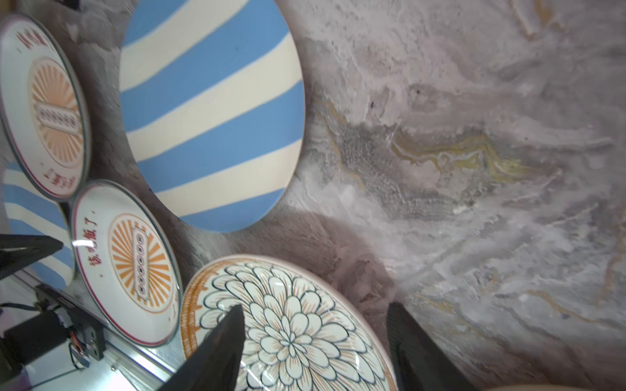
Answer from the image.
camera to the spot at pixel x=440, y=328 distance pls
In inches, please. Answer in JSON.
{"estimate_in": 6.3}

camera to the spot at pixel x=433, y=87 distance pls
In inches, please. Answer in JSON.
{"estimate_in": 5.2}

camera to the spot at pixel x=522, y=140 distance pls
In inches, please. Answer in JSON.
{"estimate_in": 4.8}

